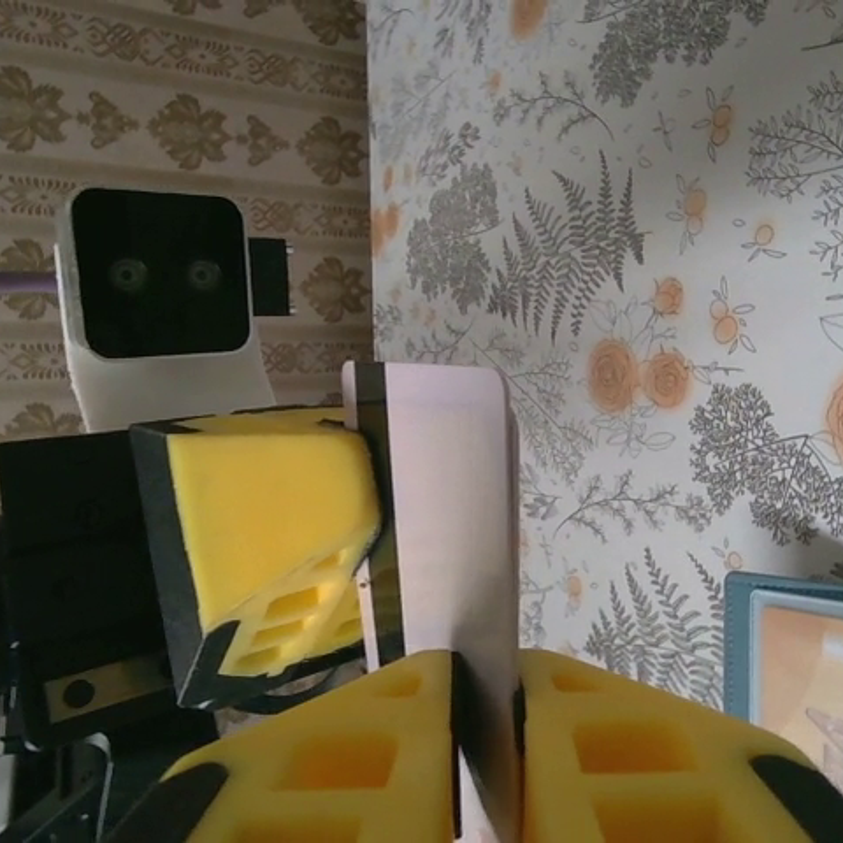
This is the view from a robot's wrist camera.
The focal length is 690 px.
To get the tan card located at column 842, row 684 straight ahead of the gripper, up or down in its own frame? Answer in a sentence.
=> To aim directly at the tan card located at column 842, row 684, the end effector must shift, in its own frame, down.
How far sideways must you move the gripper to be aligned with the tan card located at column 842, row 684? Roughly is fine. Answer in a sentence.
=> Taken left-right from the claw, the tan card located at column 842, row 684 is located 13 centimetres right.
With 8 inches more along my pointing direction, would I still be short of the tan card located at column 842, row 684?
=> No
